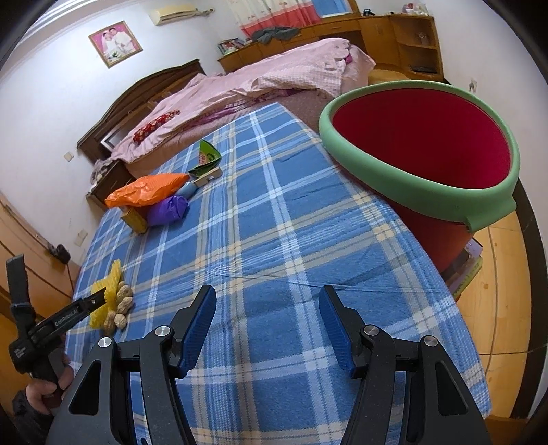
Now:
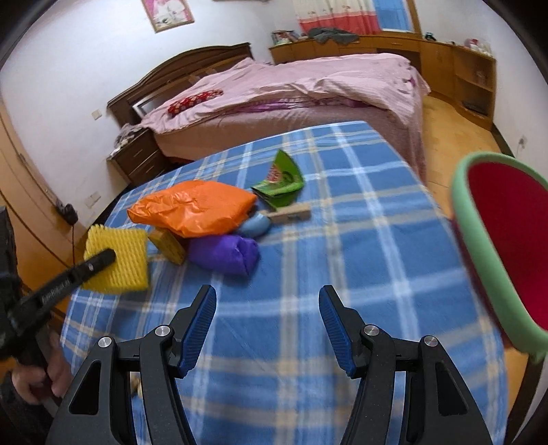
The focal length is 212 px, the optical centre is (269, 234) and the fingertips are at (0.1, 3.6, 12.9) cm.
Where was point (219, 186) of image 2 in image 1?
[164, 174]
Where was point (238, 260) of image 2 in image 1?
[172, 208]
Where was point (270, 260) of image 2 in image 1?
[194, 207]
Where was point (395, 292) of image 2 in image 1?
[270, 197]
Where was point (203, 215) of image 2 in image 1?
[151, 191]
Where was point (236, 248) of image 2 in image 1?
[169, 201]
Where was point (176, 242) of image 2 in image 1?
[139, 215]
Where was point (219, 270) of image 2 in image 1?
[165, 223]
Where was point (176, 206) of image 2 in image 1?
[135, 190]
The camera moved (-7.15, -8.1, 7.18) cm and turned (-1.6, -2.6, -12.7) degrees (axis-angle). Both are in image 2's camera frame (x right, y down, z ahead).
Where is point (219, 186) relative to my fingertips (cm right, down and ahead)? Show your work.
Same point in image 1: (164, 174)
Lens distortion: too large to triangulate
Depth by eye ≈ 22.3 cm
Right of the camera ≈ -5.5 cm
Down from the camera ≈ -5.2 cm
Offset = (right, down, depth) - fingertips = (-5.5, -5.2, 22.3) - (0.1, 3.6, 12.9) = (-5.6, -8.8, 9.4) cm
Between the fingers? no
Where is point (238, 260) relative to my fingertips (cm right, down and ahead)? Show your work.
Same point in image 1: (172, 208)
Lens distortion: small
With the camera's turn undone = (172, 208) rotated by (1.6, 2.6, 12.7) degrees = (191, 183)
Parallax in y = 183 - 260 = -77 px
Pixels from centre = 183 - 234 = -51 px
Depth = (focal length · move down - pixels from centre · move ahead) / parallax = (212 · (-8.1) - (-51) · 7.18) / (-77) = (-1717.2 - (-366.18)) / (-77) = -1351.02 / (-77) = 17.5 cm
Right of the camera = (x - centre x) · depth / focal length = (238 - 269) · 17.5 / 212 = -2.6 cm
Down from the camera = (y - centre y) · depth / focal length = (260 - 234) · 17.5 / 212 = 2.1 cm
Offset = (right, down, depth) - fingertips = (-2.6, 2.1, 17.5) - (0.1, 3.6, 12.9) = (-2.7, -1.5, 4.6) cm
Between the fingers? no
